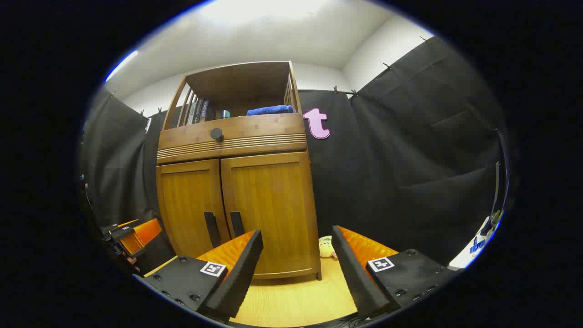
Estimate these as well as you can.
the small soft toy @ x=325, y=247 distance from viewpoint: 0.686 m.
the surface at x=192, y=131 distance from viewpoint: 0.411 m.
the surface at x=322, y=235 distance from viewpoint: 0.996 m.
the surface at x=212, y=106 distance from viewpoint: 0.760 m.
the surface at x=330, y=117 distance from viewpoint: 1.126 m.
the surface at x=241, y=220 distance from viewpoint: 0.366 m.
